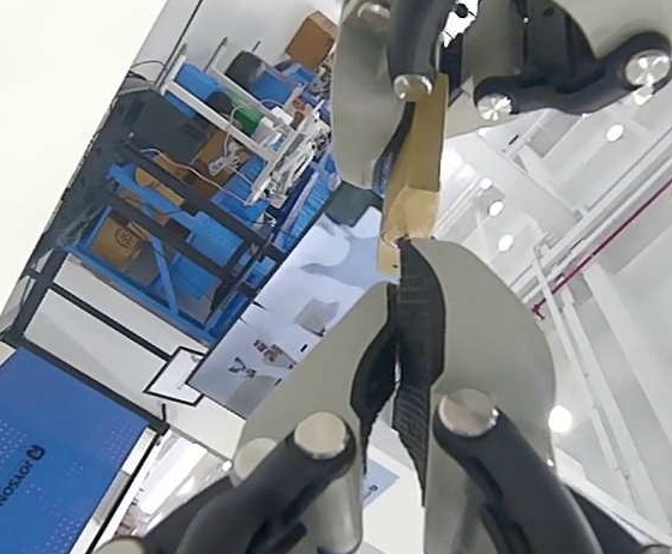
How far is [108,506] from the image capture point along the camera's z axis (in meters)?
3.221

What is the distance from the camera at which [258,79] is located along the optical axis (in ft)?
13.349

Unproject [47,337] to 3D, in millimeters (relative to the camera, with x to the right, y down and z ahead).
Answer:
(-1705, 361, 3530)

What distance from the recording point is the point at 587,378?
5944 mm

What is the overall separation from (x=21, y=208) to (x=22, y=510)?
3.127m

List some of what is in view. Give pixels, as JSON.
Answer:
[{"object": "padlock", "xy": [417, 172]}]

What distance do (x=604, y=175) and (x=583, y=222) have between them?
692 millimetres

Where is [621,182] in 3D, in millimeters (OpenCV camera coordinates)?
(3454, -1128, 6596)

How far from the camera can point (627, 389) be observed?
5692mm

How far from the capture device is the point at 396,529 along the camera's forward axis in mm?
3411

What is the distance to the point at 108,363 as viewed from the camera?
350.4 centimetres

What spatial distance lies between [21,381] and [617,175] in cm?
643.8

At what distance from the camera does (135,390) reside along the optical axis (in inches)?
139.54

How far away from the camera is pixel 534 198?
694.4cm
